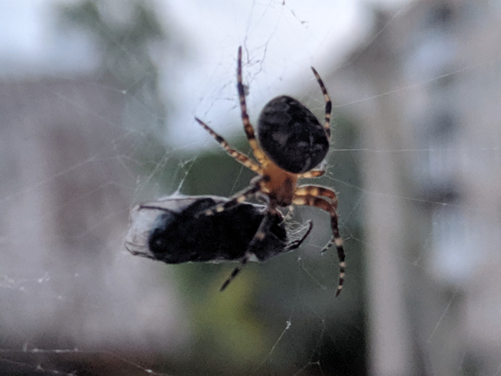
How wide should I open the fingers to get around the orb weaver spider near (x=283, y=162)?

1.3 centimetres

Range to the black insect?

3.7 centimetres

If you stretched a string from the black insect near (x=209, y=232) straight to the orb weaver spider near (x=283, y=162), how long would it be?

1.2 centimetres

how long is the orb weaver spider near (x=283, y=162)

2.6 centimetres

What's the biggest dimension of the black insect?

1.5 centimetres

